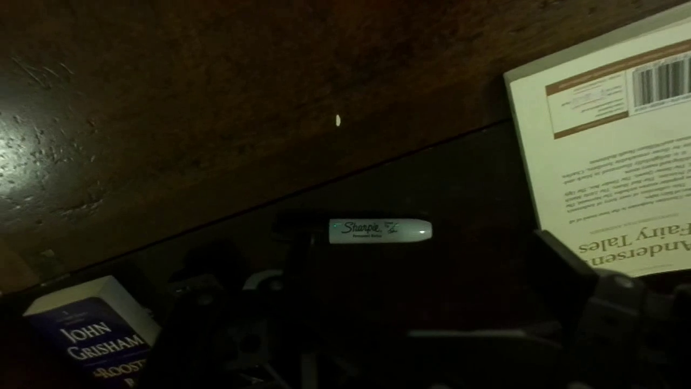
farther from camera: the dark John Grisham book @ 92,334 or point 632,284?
The dark John Grisham book @ 92,334.
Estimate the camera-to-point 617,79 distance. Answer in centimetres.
Estimated at 24.4 cm.
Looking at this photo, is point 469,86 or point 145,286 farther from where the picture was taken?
Point 145,286, it's more distant.
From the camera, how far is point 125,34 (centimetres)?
The camera is 29.5 cm from point 125,34.
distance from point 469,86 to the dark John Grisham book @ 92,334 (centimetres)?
Around 43.6 cm, point to point.
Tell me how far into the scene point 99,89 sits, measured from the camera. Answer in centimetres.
Around 31.7 cm.
